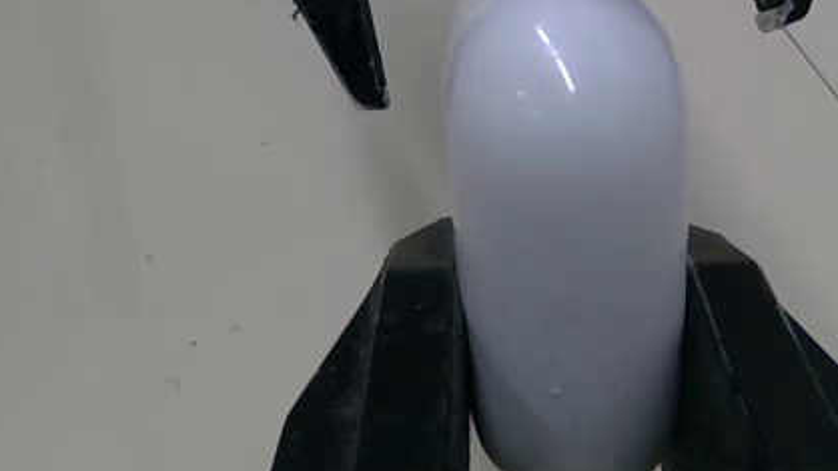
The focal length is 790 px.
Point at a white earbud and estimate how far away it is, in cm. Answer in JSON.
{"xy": [562, 97], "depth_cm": 6.3}
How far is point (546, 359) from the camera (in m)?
0.067
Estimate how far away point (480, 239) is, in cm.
6.8
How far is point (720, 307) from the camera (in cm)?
6.9
